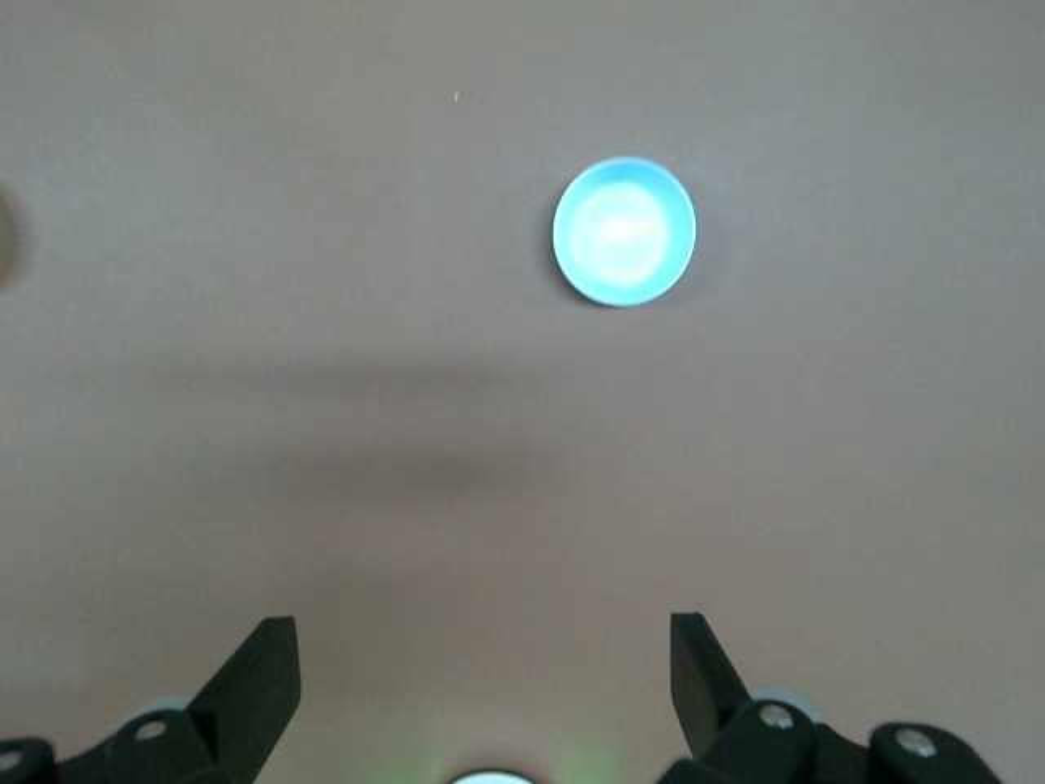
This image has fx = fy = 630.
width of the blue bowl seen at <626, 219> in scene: 4.8 inches
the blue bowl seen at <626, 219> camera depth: 22.2 inches
